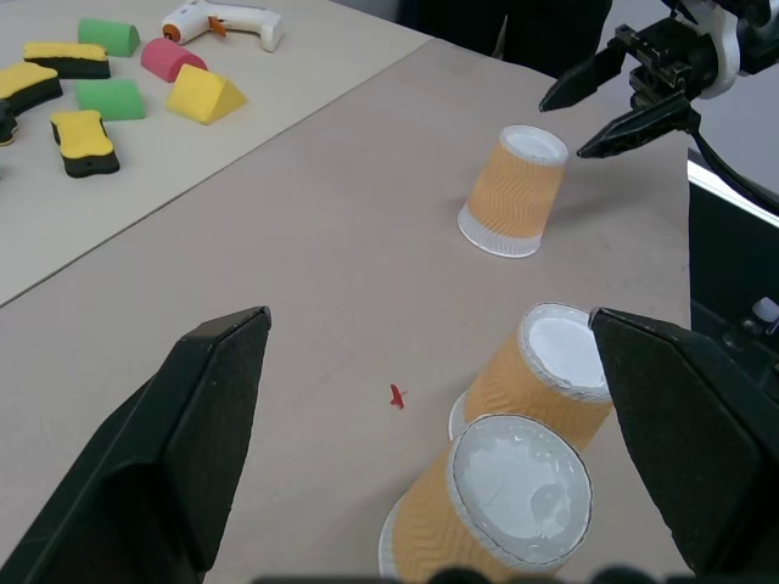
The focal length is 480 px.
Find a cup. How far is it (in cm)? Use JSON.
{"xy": [504, 215], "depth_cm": 36.5}
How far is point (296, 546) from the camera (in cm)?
20.5
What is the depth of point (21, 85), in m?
0.388
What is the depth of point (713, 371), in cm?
7.1
